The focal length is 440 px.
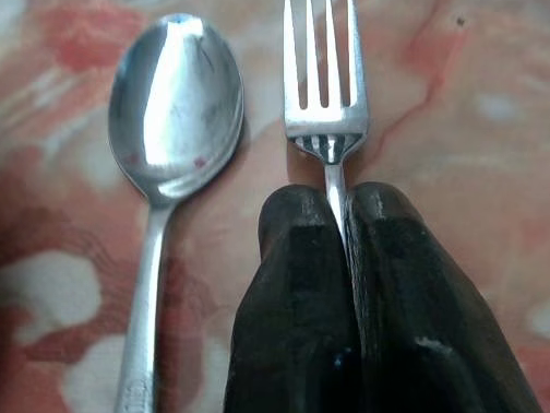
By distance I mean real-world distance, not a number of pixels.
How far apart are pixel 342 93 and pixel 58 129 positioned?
9.7 centimetres

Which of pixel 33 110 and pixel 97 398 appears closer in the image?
pixel 97 398

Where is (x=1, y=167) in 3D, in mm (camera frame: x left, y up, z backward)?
(90, 13, -141)

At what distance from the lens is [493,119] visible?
13.6 cm

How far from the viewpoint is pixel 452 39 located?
6.12 inches

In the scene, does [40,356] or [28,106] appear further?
[28,106]

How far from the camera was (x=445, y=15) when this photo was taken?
162mm

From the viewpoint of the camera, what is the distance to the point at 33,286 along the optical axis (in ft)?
0.389

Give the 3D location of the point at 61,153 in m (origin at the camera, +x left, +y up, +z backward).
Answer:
(0.070, 0.017, -0.142)

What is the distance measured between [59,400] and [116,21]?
0.142m

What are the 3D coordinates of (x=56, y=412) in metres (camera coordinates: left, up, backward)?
(0.051, -0.048, -0.102)

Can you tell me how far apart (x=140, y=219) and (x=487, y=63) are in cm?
12.5

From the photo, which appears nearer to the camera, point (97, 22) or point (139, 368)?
point (139, 368)

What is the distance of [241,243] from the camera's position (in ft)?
0.394

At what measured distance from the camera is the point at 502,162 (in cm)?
12.8

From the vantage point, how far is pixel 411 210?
0.306 feet

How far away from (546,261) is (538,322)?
0.66 inches

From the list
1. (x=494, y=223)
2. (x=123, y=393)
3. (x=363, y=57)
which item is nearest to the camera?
(x=123, y=393)

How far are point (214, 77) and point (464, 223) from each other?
82mm

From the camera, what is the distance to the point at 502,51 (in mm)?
151

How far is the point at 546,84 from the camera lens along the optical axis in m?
0.142

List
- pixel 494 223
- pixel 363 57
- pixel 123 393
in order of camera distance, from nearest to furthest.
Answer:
pixel 123 393 < pixel 494 223 < pixel 363 57

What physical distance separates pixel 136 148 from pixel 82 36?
0.082m
